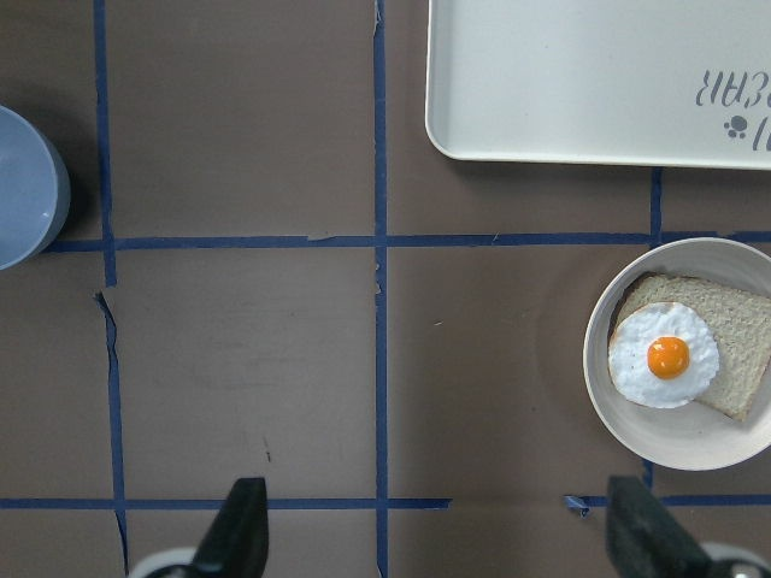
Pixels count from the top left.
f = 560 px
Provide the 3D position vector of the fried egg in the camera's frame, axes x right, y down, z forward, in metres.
(0.229, 0.049, 0.466)
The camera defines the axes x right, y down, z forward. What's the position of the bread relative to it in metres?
(0.300, 0.021, 0.478)
